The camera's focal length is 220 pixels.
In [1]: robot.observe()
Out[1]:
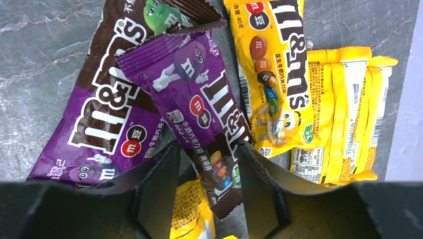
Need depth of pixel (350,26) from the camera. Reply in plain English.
Maybe 7.7 inches.
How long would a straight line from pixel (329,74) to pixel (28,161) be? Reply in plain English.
Around 8.3 inches, point to point.
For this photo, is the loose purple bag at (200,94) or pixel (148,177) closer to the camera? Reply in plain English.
Pixel (148,177), by the look of it.
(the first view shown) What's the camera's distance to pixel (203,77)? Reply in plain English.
Pixel (203,77) sits about 4.8 inches away.
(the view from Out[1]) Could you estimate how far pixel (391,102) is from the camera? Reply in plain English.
Around 9.6 inches.
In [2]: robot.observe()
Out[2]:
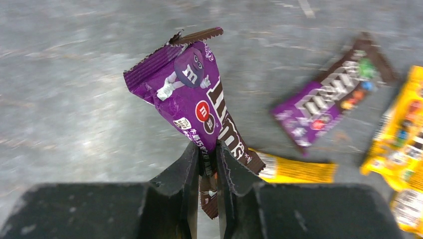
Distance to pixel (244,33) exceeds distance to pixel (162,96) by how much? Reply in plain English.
It's 4.6 inches farther away.
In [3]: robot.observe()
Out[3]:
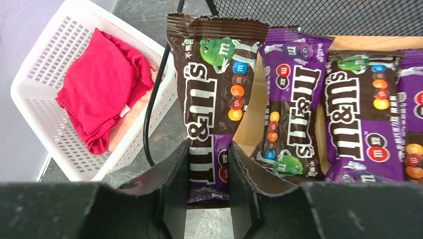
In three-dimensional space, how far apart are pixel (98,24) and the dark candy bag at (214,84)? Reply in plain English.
It's about 18.9 inches.
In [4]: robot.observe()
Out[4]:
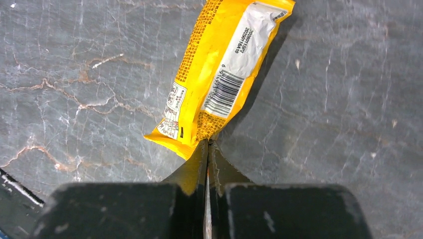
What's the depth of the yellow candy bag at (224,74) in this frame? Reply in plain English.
It's about 5.2 inches away.
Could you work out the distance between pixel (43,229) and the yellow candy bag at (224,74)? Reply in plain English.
It comes to 4.6 inches.
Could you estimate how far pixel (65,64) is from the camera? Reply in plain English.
Pixel (65,64) sits about 7.8 inches away.
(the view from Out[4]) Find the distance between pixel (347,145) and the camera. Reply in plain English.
About 5.8 inches.
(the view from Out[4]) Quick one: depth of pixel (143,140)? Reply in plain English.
The camera is 7.3 inches from pixel (143,140).
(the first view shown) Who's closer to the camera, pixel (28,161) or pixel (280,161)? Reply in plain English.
It's pixel (28,161).
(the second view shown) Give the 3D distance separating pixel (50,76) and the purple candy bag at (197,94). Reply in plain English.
I get 6.8 inches.
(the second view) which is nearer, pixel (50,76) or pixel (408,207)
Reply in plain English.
Pixel (50,76) is in front.
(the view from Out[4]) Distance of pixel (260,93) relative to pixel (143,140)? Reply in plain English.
Around 4.1 inches.
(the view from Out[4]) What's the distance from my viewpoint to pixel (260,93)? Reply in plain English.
I'd estimate 6.2 inches.
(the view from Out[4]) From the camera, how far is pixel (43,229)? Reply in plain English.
Depth: 1.2 inches.
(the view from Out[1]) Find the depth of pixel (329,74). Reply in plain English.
The camera is 6.6 inches from pixel (329,74).
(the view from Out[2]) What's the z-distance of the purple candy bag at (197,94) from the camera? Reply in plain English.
The camera is 4.6 inches from the purple candy bag at (197,94).
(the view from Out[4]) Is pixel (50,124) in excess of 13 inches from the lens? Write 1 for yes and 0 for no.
0
